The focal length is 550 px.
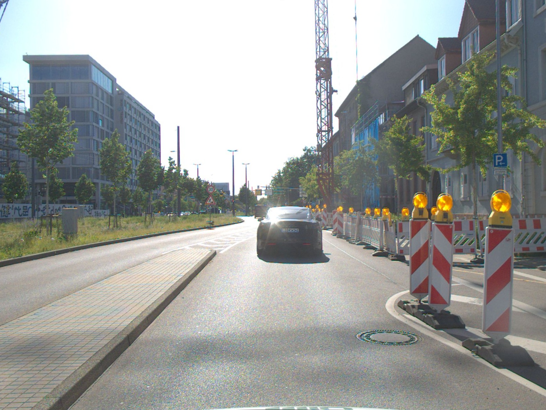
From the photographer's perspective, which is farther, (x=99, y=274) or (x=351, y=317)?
(x=99, y=274)

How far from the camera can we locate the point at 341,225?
27.0 m

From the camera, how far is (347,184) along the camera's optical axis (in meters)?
44.5

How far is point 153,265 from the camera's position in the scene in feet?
41.9

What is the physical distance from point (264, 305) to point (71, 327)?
112 inches

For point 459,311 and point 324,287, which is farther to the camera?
point 324,287

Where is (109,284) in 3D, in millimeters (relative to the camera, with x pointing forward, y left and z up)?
(9840, 2903, -1336)

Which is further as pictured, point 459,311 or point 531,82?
point 531,82

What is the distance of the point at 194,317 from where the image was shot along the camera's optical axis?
24.2ft

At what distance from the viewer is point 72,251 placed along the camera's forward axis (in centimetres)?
1783

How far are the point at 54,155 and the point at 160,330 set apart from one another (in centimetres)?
1886

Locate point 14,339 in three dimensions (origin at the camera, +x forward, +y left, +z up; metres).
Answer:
(5.85, 2.73, -1.35)

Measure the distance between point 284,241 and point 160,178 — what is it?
95.2ft

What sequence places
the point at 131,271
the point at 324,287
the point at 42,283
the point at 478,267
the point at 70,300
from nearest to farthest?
the point at 70,300, the point at 324,287, the point at 42,283, the point at 131,271, the point at 478,267

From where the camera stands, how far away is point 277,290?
9720 millimetres

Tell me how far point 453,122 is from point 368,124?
32749mm

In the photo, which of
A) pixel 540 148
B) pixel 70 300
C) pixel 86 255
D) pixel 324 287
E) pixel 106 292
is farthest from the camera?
pixel 540 148

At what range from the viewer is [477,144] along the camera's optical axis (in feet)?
61.1

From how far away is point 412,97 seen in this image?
4397 cm

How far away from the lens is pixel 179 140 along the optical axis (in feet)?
191

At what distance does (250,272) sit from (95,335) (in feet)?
21.2

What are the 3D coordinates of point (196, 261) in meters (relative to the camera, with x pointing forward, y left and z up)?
(13.51, 1.87, -1.32)

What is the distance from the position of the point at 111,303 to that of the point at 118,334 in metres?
1.96
